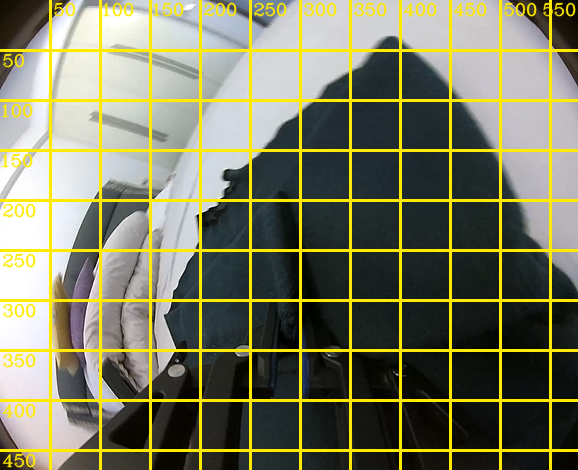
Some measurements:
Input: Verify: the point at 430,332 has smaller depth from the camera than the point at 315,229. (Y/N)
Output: Y.
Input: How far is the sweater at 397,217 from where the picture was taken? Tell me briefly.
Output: Close to 9 centimetres.
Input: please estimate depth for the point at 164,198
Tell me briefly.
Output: Maybe 142 centimetres.
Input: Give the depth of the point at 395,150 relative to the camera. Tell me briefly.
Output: About 9 centimetres.
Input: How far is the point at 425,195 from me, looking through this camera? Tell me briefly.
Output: About 8 centimetres from the camera.
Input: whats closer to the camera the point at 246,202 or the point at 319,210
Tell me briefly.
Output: The point at 319,210 is in front.
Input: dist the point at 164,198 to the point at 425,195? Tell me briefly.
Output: That's roughly 170 centimetres.
